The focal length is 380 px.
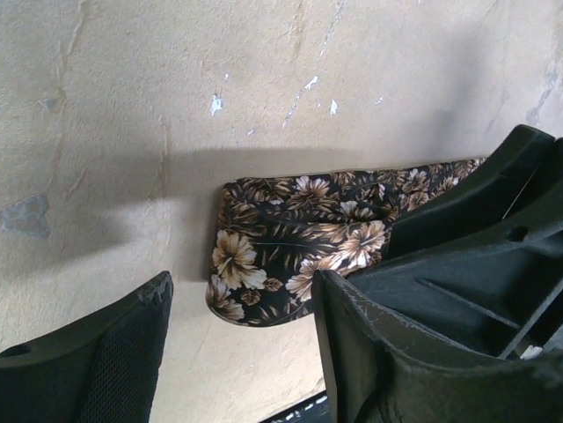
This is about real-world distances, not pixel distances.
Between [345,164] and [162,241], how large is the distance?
4.56 inches

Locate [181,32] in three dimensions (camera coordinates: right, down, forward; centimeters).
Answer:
(-3.8, -6.8, 14.2)

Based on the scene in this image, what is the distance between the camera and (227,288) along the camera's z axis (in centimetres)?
17.0

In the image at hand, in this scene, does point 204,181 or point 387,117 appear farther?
point 387,117

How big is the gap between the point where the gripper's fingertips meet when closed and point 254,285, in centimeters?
2.0

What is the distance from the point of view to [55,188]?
0.135 meters

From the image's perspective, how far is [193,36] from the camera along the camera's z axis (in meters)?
0.146

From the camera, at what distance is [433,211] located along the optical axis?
0.200 metres

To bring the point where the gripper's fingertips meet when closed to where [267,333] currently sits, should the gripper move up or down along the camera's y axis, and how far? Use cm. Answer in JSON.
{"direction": "down", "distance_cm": 5.2}

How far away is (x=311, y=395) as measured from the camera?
0.311 m

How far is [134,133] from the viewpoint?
0.477 ft

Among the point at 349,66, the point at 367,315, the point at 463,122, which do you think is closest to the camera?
the point at 367,315

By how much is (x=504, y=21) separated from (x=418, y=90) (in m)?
0.098

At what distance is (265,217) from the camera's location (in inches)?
6.53

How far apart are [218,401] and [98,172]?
0.560ft

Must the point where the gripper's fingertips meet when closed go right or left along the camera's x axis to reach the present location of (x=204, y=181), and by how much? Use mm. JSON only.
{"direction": "left", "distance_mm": 23}

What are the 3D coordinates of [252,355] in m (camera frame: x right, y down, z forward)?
(-0.019, 0.093, 0.243)

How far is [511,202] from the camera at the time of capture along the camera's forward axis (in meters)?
0.198

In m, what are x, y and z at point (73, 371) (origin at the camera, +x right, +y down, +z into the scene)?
(-0.038, 0.029, 0.067)

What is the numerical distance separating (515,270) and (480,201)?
4.0cm

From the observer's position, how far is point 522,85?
32.7cm

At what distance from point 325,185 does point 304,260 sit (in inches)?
2.44

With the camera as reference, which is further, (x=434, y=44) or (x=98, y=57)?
(x=434, y=44)

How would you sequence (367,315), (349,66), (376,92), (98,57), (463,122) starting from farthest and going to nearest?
(463,122) > (376,92) > (349,66) > (98,57) > (367,315)

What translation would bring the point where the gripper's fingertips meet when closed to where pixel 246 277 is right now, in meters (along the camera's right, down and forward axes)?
(-0.003, 0.002, 0.019)

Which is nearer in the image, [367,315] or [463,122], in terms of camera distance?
[367,315]

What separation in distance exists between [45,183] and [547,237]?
199mm
